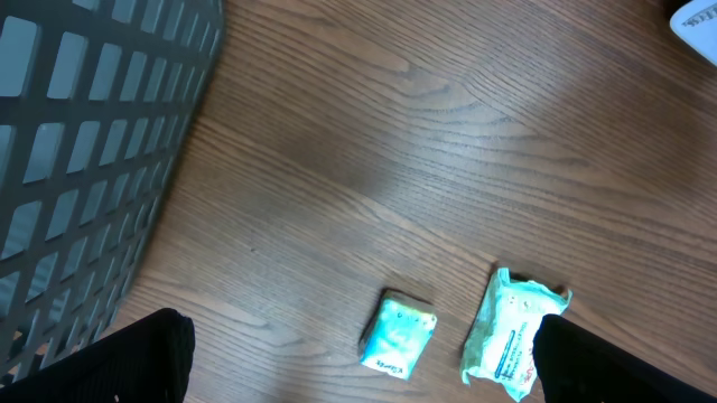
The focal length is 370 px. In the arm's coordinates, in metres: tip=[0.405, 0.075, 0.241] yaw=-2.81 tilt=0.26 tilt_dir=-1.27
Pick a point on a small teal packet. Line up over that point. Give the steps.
Small teal packet: at (399, 330)
Spot straight below the gripper: (357, 186)
Offset right in the image ≈ 0.040 m
Offset up in the image ≈ -0.131 m
Image right, in the arm's axes = (cos(yaw), sin(yaw)) = (cos(-2.81), sin(-2.81)) = (-0.946, -0.326)
Image up, in the arm's axes = (-sin(yaw), cos(yaw)) = (0.326, -0.946)
Move = offset right × image right + offset up × image up = 0.040 × (-0.946, -0.326) + (-0.131) × (0.326, -0.946) = (-0.081, 0.111) m
Target = tip + move = (0.405, 0.075) + (-0.081, 0.111) = (0.324, 0.186) m
Distance to move = √((-0.081)² + 0.111²) = 0.137 m
Lined up before moving (within 0.02 m)? 0.137 ≥ 0.02, so no
